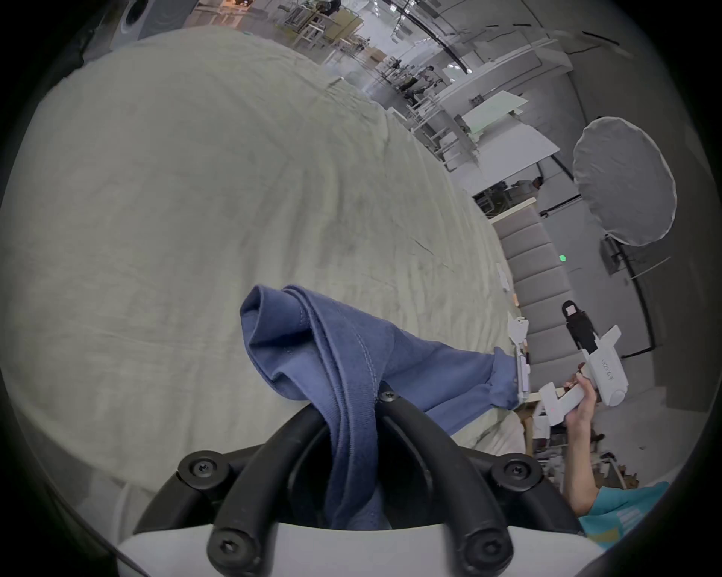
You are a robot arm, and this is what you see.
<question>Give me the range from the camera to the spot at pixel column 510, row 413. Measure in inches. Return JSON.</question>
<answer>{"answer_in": 19.6}</answer>
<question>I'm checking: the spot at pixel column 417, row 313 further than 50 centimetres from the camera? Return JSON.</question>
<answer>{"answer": false}</answer>
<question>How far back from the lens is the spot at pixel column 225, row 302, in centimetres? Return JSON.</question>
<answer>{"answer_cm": 15.5}</answer>
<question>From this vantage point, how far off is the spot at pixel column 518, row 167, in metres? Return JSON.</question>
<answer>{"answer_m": 2.037}</answer>
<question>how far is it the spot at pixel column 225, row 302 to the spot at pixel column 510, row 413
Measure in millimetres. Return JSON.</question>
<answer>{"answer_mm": 780}</answer>
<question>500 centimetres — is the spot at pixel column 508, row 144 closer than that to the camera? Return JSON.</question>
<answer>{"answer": true}</answer>
